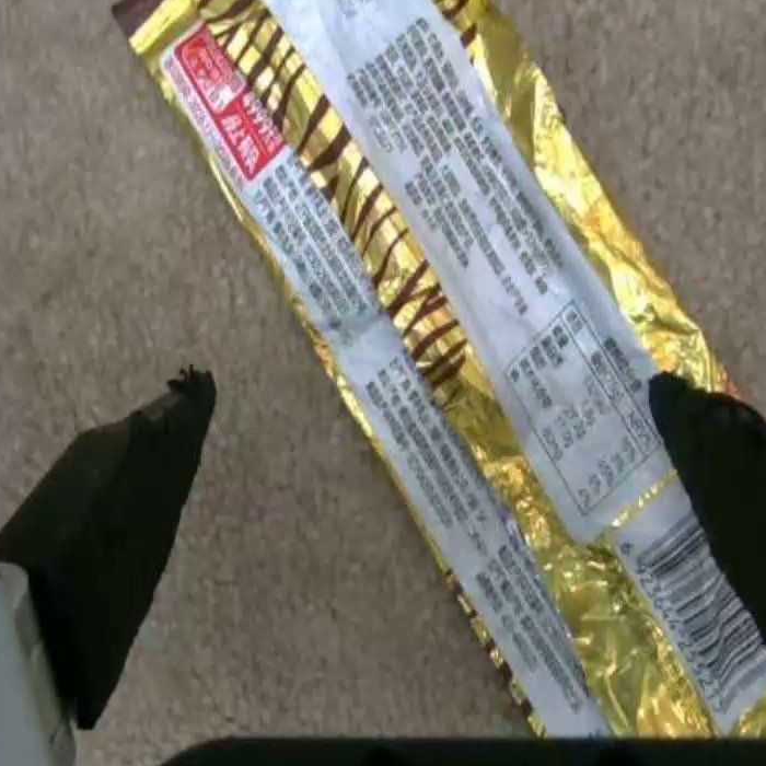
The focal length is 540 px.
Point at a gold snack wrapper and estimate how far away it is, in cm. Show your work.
Location: (494, 323)
Edges: (360, 424), (645, 257)
Span in the image = √((645 − 360)² + (424 − 257)²) = 330 px
True span ≈ 7.3 cm
Depth = focal length × true span / span in the image = 540 × 7.3 / 330 = 11.9 cm
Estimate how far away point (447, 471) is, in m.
0.13
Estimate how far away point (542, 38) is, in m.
0.13
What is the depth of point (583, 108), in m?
0.13
